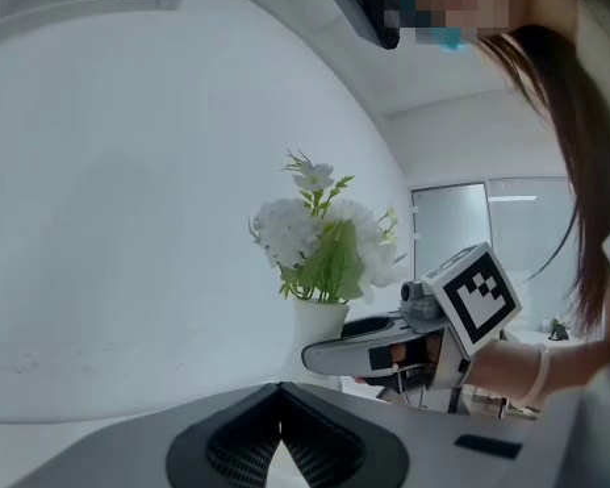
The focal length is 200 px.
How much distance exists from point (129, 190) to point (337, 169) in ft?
2.498

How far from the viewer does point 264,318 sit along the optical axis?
20.64 inches

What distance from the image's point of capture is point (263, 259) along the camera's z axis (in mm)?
535

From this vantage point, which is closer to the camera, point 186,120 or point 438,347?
point 438,347

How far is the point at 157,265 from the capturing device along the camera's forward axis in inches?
12.81

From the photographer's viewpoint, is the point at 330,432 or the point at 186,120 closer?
the point at 330,432

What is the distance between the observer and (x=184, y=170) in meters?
0.383

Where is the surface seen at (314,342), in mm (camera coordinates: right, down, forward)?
(11, 92, 173)

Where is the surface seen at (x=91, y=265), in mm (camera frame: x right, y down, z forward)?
(-368, 20, 228)

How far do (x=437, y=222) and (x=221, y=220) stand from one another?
2.109 m

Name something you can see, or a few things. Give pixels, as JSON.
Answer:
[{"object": "flowers", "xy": [322, 238]}]

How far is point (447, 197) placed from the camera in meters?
1.898

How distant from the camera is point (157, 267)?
325 millimetres

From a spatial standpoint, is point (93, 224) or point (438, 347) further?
point (93, 224)

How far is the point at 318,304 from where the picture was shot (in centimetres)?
17.0

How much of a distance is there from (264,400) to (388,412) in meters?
0.055

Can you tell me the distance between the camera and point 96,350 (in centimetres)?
20.6

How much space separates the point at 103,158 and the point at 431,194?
2.445 meters
